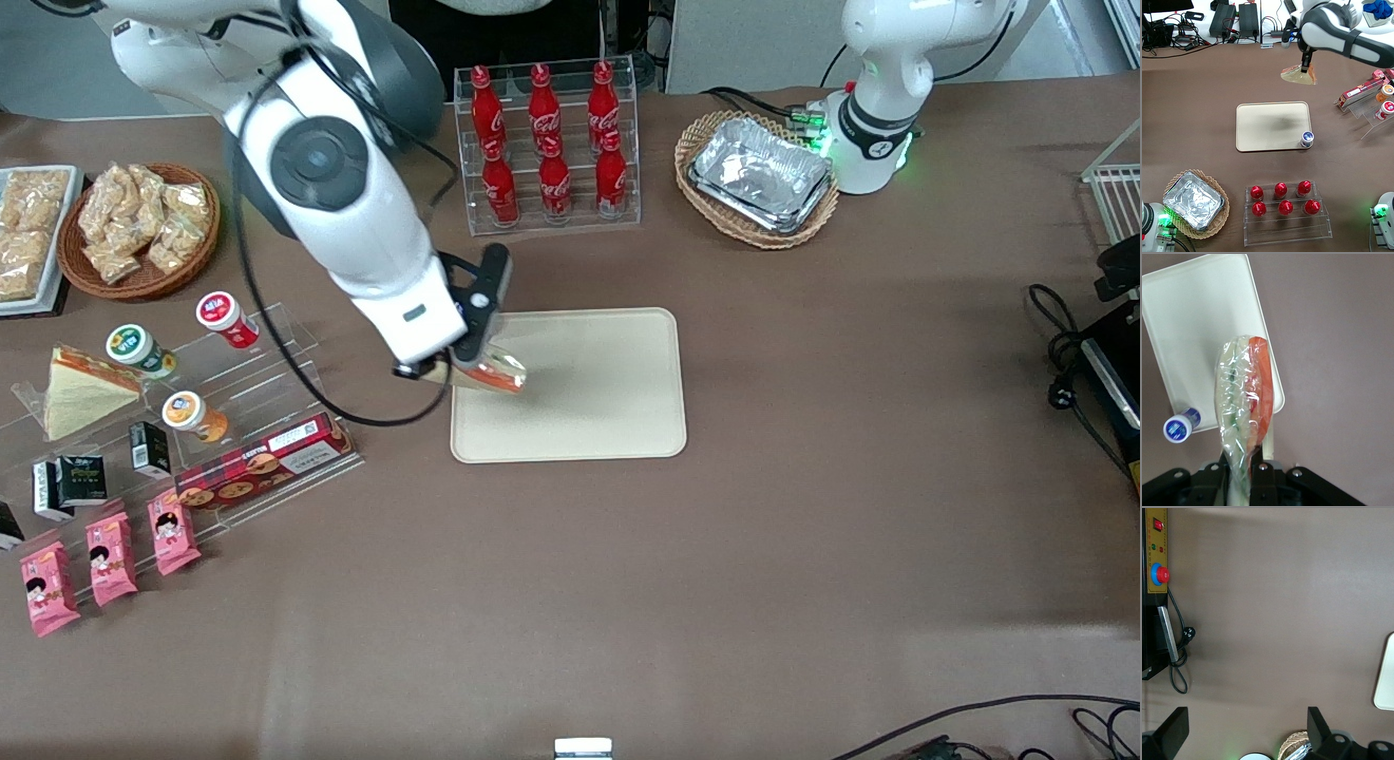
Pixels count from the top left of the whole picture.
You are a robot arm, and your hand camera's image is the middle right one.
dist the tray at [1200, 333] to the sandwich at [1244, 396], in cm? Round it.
37 cm
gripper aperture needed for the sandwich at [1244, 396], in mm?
38 mm
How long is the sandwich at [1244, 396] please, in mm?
104 mm
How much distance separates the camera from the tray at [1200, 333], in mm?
465 mm
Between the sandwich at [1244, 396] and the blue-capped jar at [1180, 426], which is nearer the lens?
The sandwich
